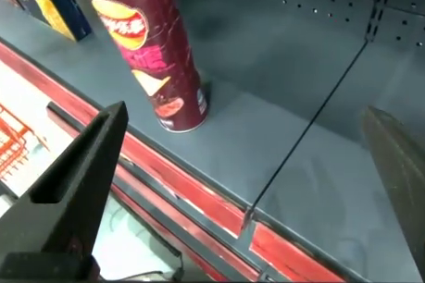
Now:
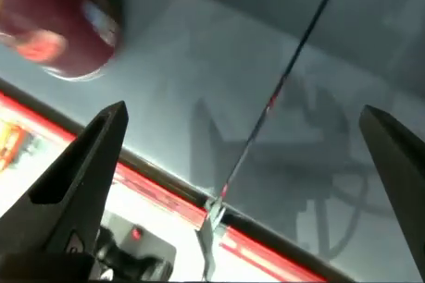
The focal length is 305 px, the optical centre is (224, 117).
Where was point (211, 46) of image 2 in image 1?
[257, 122]
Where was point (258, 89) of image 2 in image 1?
[284, 147]
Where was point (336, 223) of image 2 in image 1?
[329, 232]
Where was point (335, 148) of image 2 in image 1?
[331, 185]
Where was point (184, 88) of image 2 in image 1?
[238, 142]
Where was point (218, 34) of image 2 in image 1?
[262, 116]
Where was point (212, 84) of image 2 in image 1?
[255, 142]
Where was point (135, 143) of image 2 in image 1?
[204, 170]
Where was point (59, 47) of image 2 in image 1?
[177, 109]
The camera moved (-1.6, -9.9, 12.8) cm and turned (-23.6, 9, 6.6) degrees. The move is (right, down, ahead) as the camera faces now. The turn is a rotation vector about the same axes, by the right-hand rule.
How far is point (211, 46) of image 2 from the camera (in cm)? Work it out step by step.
Match in image 1: (257, 122)
Lens distortion: small
With the camera's turn undone = (257, 122) rotated by (23.6, -9, -6.6) degrees = (202, -11)
Parallax in y = -11 - 46 = -57 px
Pixels from centre = -11 - 117 = -128 px
Depth = (focal length * move down - pixels from centre * move ahead) / parallax = (305 * (-9.9) - (-128) * 12.8) / (-57) = (-3019.5 - (-1638.4)) / (-57) = -1381.1 / (-57) = 24.2 cm
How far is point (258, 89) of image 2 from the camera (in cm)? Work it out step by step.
Match in image 1: (284, 147)
Lens distortion: small
With the camera's turn undone = (284, 147) rotated by (23.6, -9, -6.6) degrees = (232, 14)
Parallax in y = 14 - 89 = -75 px
Pixels from centre = 14 - 117 = -103 px
Depth = (focal length * move down - pixels from centre * move ahead) / parallax = (305 * (-9.9) - (-103) * 12.8) / (-75) = (-3019.5 - (-1318.4)) / (-75) = -1701.1 / (-75) = 22.7 cm
